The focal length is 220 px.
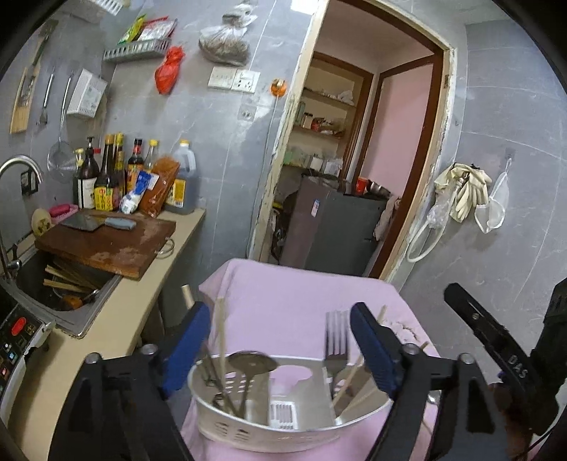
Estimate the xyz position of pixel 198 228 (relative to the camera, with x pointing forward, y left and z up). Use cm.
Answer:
(82.1, 32.2, 7.5)

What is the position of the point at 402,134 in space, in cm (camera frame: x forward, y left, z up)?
(123.4, -87.8, 80.3)

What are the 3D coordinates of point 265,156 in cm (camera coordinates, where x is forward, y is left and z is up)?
(74.0, 5.3, 32.5)

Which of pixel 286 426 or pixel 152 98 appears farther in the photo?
pixel 152 98

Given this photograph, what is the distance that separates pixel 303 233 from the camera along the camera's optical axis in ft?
4.849

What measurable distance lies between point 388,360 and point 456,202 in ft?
3.186

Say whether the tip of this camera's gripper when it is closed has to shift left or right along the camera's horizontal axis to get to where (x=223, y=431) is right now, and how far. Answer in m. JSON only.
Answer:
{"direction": "left", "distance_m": 0.053}

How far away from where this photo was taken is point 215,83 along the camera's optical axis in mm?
576

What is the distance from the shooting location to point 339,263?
1434mm

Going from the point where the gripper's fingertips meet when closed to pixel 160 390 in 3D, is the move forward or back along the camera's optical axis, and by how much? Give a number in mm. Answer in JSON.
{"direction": "back", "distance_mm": 76}

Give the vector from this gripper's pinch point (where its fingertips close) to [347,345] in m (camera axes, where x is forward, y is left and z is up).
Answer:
(0.063, -0.067, -0.063)

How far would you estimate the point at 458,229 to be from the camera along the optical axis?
74.7 centimetres

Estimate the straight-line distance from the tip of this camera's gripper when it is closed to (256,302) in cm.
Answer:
30.2

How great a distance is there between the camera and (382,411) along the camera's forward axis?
242mm

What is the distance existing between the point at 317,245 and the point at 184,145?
37.87 inches

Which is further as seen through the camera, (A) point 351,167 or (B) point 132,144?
(A) point 351,167

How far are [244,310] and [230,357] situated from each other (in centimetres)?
23.5

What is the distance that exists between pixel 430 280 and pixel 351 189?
807mm

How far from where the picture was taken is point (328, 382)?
187 mm

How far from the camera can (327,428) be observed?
12.9cm

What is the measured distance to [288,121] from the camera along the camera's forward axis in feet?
2.273

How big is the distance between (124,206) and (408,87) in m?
1.911

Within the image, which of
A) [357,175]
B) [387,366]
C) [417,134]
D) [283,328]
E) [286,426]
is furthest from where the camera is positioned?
[357,175]

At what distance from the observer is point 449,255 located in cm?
78.9

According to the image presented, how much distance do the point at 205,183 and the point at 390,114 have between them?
1577 mm

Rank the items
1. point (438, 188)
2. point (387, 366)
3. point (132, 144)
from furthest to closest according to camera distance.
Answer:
1. point (438, 188)
2. point (132, 144)
3. point (387, 366)
